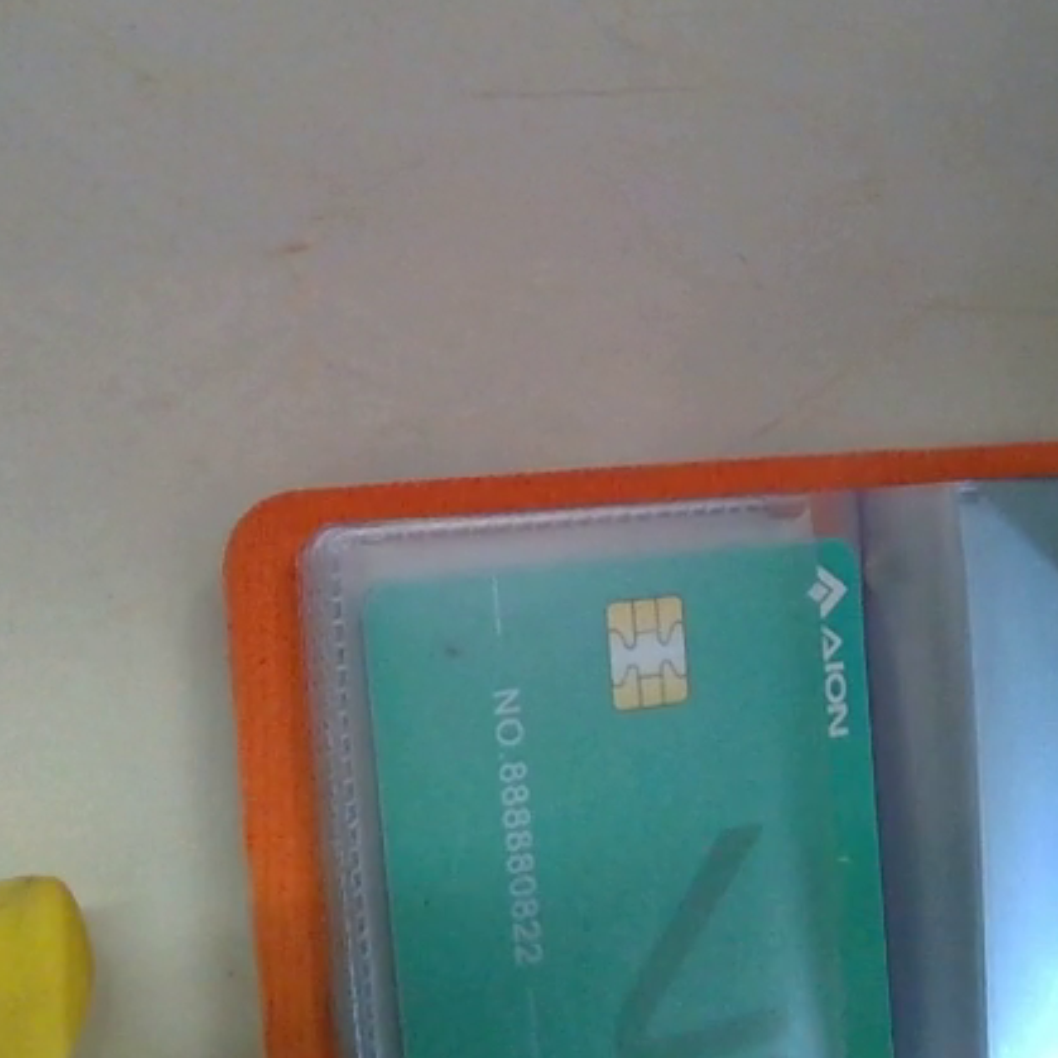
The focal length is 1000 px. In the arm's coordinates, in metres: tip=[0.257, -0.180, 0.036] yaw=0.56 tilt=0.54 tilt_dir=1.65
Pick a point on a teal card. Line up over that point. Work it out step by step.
Teal card: at (624, 778)
Going straight down, the gripper lands at: (557, 899)
Offset right in the picture ≈ 0.007 m
Offset up in the picture ≈ 0.012 m
Picture right, in the arm's axes = (cos(yaw), sin(yaw)) = (cos(0.56), sin(0.56)) = (0.847, 0.531)
Picture up, in the arm's axes = (-sin(yaw), cos(yaw)) = (-0.531, 0.847)
Move = offset right * picture right + offset up * picture up = 0.007 * (0.847, 0.531) + 0.012 * (-0.531, 0.847) = (0.000, 0.014) m
Target = tip + move = (0.257, -0.180) + (0.000, 0.014) = (0.257, -0.166) m
Length of the move = sqrt(0.000^2 + 0.014^2) = 0.014 m
Lined up before the move (within 0.02 m)? 0.014 < 0.02, so yes
